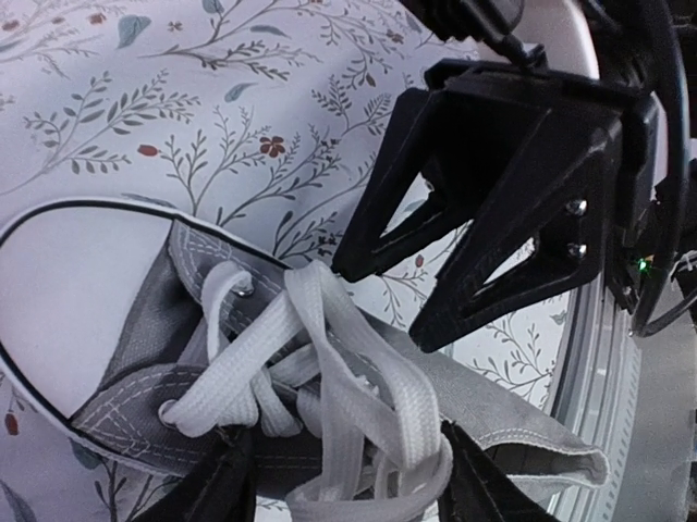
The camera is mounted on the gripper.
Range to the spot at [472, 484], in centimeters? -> 6.7
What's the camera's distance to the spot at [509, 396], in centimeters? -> 13.1
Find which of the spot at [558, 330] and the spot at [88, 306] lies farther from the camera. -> spot at [558, 330]
